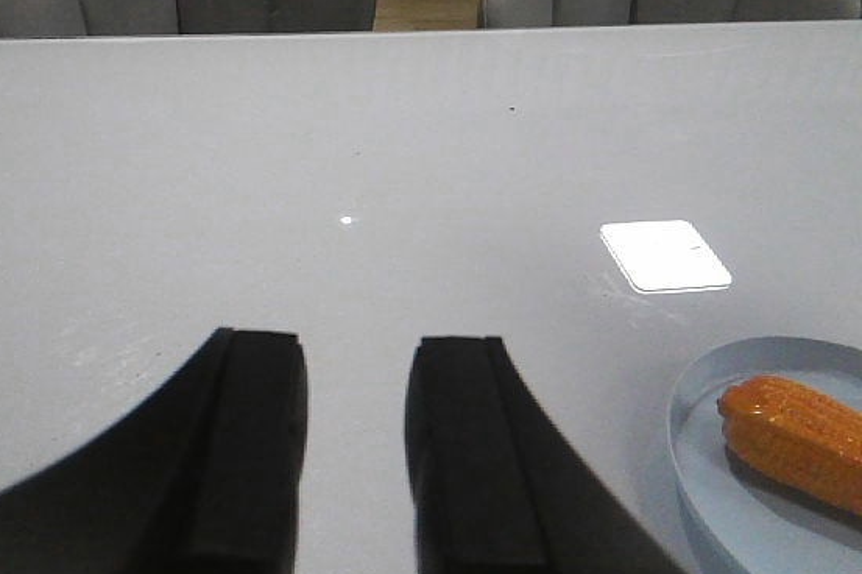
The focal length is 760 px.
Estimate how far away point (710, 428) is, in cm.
40.6
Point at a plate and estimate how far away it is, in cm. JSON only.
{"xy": [794, 548], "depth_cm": 35.1}
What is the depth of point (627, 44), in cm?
83.2
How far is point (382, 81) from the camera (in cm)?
73.8
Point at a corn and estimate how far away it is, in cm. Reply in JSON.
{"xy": [797, 435], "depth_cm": 35.8}
